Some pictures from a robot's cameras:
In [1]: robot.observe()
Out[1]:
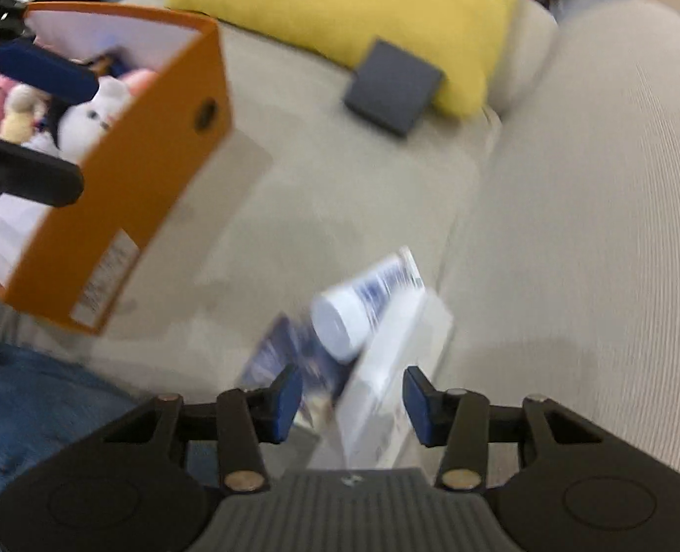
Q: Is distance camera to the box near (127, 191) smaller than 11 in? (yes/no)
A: Yes
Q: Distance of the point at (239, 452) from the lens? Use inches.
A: It's about 2.6 in away.
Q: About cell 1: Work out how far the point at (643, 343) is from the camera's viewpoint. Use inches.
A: That's 4.6 in.
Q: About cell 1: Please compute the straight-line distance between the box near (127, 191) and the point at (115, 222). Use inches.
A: The distance is about 0.8 in.
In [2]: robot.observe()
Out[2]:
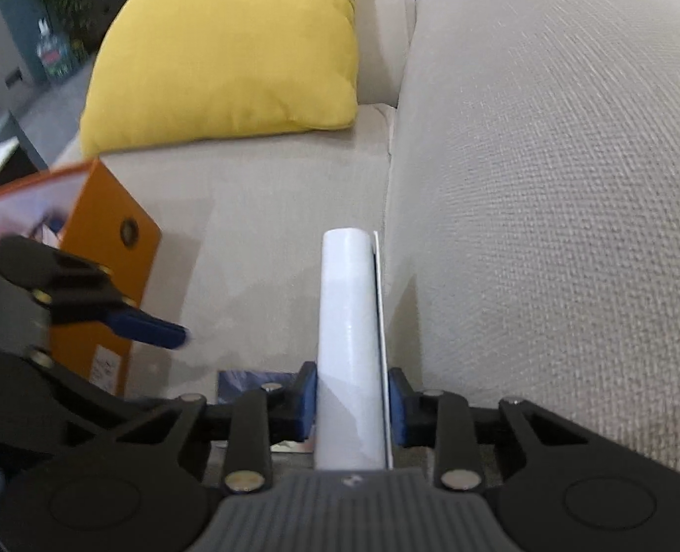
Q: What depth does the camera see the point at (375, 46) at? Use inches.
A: Looks like 17.6 in.
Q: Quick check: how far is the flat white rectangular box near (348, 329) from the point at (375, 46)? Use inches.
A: About 18.3 in apart.
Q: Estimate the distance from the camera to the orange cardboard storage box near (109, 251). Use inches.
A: I'd say 10.3 in.
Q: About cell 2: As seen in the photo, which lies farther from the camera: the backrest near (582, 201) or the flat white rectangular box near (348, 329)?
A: The more distant is the flat white rectangular box.
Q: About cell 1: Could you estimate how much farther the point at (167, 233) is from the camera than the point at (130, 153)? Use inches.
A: By about 2.4 in.
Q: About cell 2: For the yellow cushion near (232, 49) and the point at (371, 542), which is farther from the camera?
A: The yellow cushion near (232, 49), I'd say.
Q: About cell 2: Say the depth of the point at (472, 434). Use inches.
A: It's about 2.8 in away.
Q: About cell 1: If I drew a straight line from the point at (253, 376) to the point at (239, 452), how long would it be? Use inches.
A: Approximately 6.1 in.
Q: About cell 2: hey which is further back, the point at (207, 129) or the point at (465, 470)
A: I think the point at (207, 129).
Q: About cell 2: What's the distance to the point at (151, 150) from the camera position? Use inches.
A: Somewhere near 16.6 in.
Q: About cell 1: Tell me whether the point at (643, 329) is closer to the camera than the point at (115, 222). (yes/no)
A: Yes
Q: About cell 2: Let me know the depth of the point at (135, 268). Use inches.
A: Estimated at 11.6 in.
